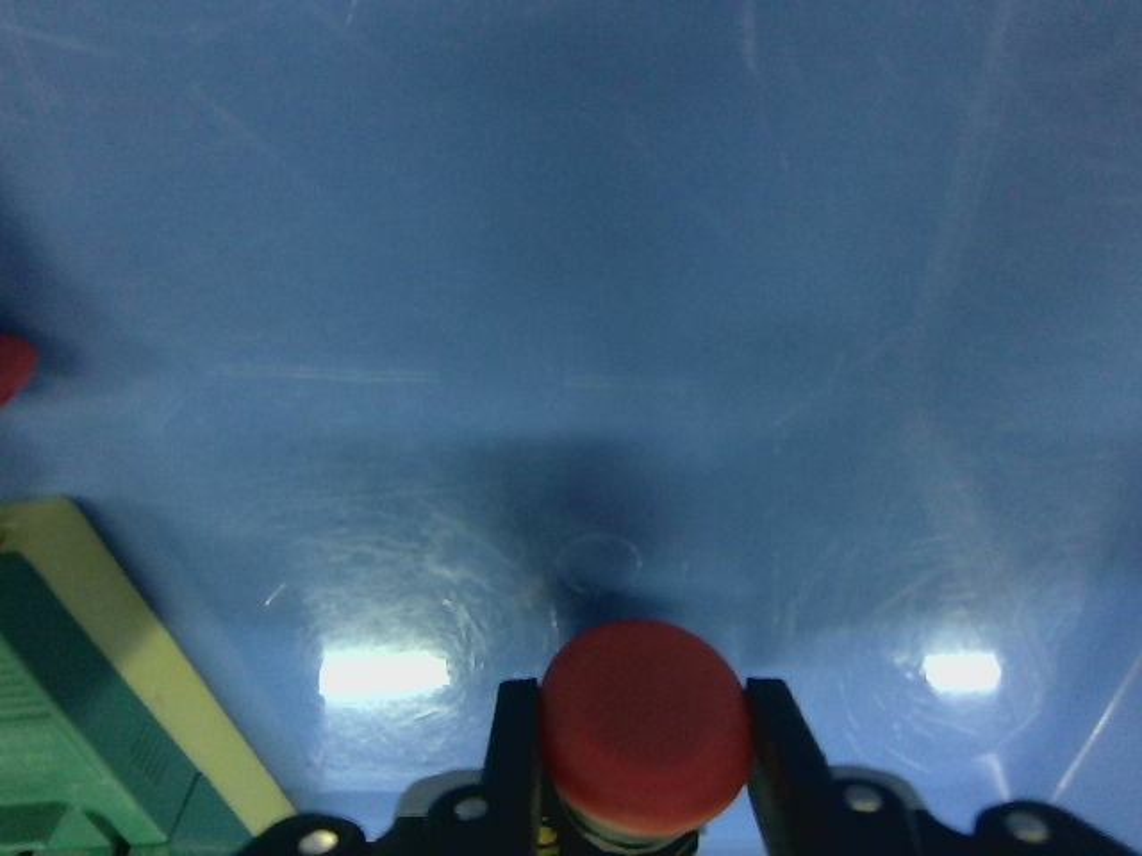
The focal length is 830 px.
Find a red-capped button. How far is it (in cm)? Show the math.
Position in the image: (645, 726)
Edges: (541, 729), (750, 729)
Span in pixels = 750 - 541 = 209 px
Real span ≈ 3.5 cm
Distance from the camera = focal length · real span / span in pixels = 830 · 3.5 / 209 = 13.9 cm
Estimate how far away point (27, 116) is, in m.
0.111
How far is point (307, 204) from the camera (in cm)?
11.8
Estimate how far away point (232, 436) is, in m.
0.144
